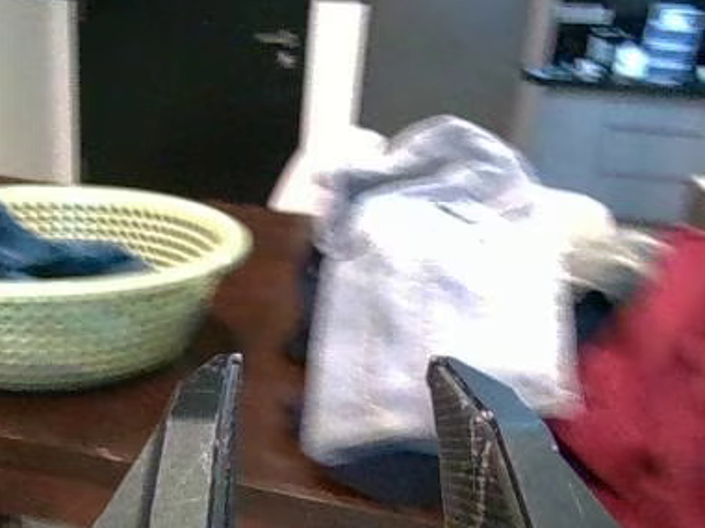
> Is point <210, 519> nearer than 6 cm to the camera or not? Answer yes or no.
No
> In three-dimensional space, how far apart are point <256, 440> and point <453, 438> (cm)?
Straight-line distance, point <256, 440> to point <453, 438>: 34.4 cm.
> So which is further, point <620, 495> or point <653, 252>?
Given point <620, 495> and point <653, 252>, the farther one from the lens is point <653, 252>.
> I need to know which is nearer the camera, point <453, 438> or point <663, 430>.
Between point <453, 438> and point <663, 430>, the one more in the foreground is point <453, 438>.
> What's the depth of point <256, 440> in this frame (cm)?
The camera sees point <256, 440> at a depth of 42.6 cm.
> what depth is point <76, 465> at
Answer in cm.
Measured from the camera, point <76, 465> is 39.7 cm away.
